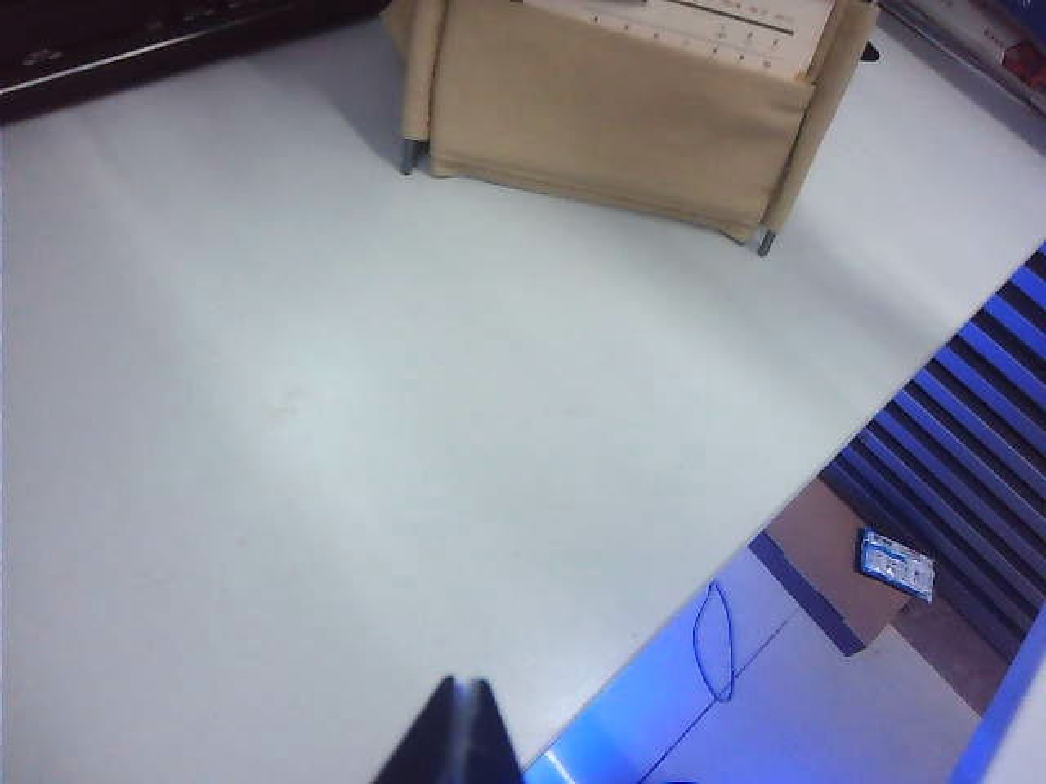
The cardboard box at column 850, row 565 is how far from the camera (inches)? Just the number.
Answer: 49.3
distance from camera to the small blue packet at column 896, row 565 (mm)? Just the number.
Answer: 1245
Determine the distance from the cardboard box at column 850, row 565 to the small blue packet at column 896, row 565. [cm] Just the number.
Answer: 7.3
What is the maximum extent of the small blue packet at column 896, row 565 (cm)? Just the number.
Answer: 13.6
